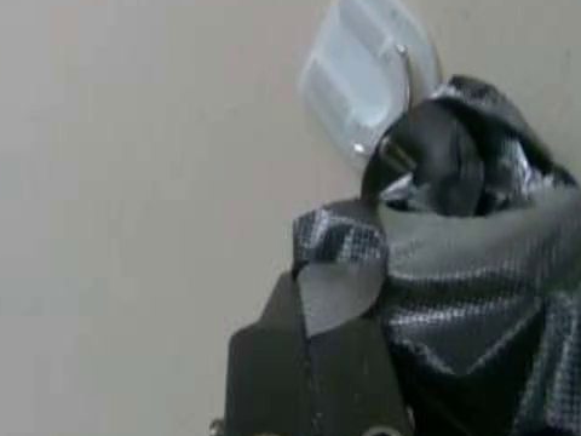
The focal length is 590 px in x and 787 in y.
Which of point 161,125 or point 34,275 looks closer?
point 161,125

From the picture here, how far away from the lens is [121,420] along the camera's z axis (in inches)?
13.68

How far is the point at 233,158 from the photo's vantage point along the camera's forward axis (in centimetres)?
25.7

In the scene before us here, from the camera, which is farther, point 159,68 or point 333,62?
point 159,68

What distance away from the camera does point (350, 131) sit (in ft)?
0.674

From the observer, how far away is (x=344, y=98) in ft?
0.682

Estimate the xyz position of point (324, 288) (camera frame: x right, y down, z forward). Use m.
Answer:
(0.008, 0.013, 0.139)

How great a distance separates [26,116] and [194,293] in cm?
21.6

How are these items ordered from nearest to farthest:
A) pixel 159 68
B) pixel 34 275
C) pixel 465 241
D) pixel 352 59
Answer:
pixel 465 241, pixel 352 59, pixel 159 68, pixel 34 275

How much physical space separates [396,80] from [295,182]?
2.20 inches

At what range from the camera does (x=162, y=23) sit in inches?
11.32

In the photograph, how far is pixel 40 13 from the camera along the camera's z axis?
389 millimetres

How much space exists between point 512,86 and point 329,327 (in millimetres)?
86

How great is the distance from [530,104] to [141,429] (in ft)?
0.821

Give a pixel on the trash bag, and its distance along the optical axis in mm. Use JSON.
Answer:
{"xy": [356, 253], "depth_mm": 147}

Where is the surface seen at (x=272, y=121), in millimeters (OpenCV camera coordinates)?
(-7, -29, 238)

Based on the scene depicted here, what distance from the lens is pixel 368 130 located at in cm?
19.9

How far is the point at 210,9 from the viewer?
0.858ft
